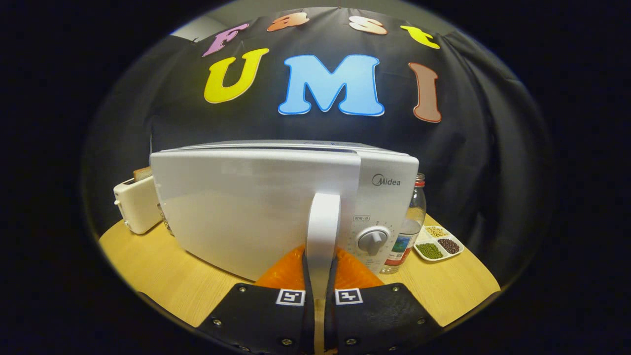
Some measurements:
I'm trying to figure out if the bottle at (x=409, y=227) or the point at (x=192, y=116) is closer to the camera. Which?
the bottle at (x=409, y=227)
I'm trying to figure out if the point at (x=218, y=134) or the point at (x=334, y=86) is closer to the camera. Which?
the point at (x=334, y=86)
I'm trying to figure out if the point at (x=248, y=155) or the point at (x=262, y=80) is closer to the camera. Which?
the point at (x=248, y=155)
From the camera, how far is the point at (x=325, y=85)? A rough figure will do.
43cm
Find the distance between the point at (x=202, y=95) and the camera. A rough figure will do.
46cm
